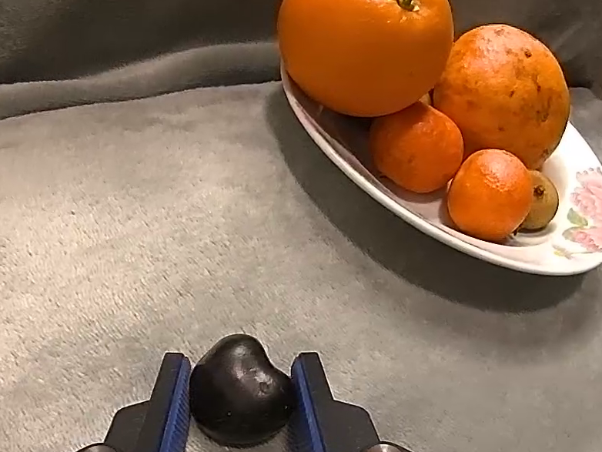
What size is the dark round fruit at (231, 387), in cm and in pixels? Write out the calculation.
Physical size ≈ 2.7 cm
Edge pixels: (204, 355), (272, 436)
Apparent size = √((272 − 204)² + (436 − 355)²) = 106 px
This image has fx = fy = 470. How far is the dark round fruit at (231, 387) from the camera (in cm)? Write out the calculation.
Depth = focal length × physical size ÷ apparent size = 470 × 2.7 ÷ 106 = 12.0 cm
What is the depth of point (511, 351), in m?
0.150
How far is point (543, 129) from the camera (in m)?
0.177
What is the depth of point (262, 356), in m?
0.118
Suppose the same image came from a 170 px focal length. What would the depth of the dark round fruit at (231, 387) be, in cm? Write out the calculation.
Depth = focal length × physical size ÷ apparent size = 170 × 2.7 ÷ 106 = 4.3 cm
